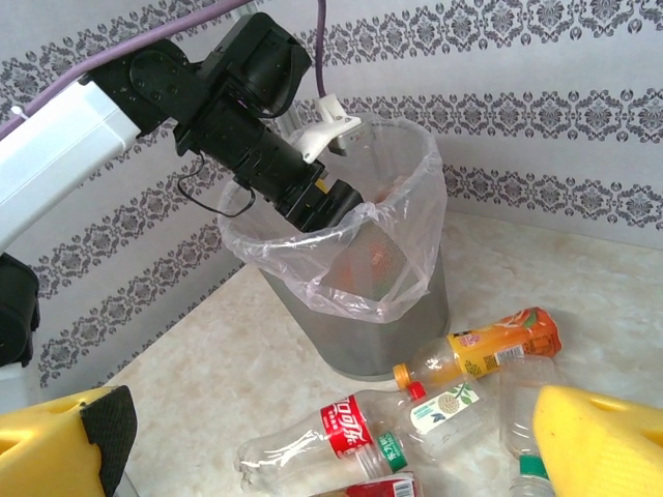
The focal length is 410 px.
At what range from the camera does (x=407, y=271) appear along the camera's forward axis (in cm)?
42.7

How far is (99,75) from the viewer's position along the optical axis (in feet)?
0.95

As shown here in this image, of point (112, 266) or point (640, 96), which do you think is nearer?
point (640, 96)

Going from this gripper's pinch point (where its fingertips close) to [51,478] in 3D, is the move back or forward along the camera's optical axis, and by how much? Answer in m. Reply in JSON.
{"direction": "back", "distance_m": 0.025}

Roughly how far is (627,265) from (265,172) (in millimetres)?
538

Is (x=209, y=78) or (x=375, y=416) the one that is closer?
(x=209, y=78)

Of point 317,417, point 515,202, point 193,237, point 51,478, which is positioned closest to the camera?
point 51,478

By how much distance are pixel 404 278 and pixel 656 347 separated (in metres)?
0.33

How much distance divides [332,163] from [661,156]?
42.6cm

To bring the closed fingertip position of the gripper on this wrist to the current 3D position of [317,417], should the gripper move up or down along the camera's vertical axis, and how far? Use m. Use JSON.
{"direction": "down", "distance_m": 0.162}

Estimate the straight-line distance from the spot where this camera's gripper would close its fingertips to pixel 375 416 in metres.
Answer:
0.43

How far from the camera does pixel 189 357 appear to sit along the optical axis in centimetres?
73.1

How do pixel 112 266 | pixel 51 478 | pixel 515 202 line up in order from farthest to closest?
1. pixel 112 266
2. pixel 515 202
3. pixel 51 478

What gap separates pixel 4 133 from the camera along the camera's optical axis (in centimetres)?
30.0

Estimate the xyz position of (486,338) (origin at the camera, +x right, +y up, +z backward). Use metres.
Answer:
(0.189, -0.104, -0.496)

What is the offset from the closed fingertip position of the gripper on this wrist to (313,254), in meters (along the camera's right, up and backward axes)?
(-0.018, 0.034, -0.293)

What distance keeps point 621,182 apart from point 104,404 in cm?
67.4

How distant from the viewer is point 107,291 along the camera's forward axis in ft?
2.56

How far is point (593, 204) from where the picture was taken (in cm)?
61.2

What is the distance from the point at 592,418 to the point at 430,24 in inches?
26.03

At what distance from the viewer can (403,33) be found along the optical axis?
648 millimetres

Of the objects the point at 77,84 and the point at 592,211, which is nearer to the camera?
the point at 77,84

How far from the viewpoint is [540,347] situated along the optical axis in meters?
0.48

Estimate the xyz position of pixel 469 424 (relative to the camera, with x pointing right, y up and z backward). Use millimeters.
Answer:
(148, -183, -434)

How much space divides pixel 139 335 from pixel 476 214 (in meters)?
0.72

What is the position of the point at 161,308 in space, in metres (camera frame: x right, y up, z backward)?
(-0.363, -0.117, -0.864)

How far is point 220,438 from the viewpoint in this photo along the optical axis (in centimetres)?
57.8
